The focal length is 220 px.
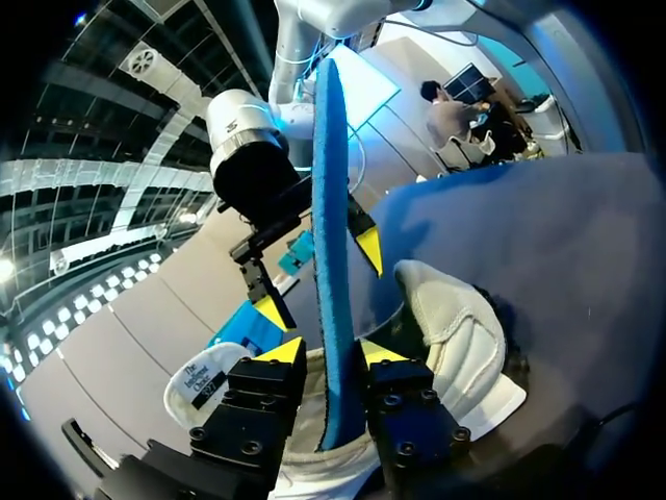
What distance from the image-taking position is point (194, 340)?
74.25 inches

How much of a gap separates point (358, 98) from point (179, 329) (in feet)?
9.010

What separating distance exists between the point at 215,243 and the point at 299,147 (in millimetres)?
2566

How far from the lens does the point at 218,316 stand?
2.212m

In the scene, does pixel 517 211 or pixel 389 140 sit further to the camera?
pixel 389 140

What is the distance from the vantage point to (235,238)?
244.7 cm

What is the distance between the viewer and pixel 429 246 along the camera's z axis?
13.66 inches

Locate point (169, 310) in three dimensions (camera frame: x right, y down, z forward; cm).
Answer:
(-172.7, 59.3, 183.2)

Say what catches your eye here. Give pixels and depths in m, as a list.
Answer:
- insole (330,208): 0.084 m

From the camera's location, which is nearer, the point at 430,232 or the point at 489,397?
the point at 489,397

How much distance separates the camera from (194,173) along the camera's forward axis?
5.881 meters

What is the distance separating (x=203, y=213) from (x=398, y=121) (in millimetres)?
7503

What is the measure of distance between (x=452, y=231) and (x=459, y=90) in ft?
7.766

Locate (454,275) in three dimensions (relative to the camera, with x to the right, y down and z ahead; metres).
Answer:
(0.153, 0.025, 0.243)

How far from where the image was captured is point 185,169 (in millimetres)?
5383

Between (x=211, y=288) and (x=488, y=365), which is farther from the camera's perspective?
(x=211, y=288)

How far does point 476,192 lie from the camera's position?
33.2 centimetres

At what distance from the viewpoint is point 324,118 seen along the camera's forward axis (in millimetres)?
86
